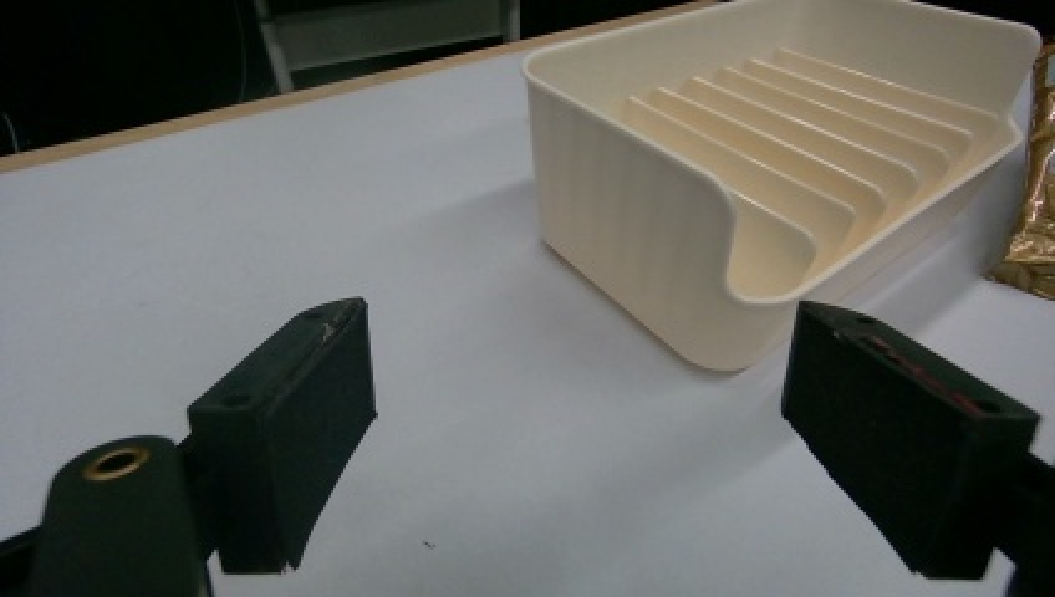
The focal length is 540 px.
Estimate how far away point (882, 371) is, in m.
0.074
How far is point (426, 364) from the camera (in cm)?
22.3
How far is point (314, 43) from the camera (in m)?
1.483
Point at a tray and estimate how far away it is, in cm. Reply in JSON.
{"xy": [697, 210], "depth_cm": 17.2}
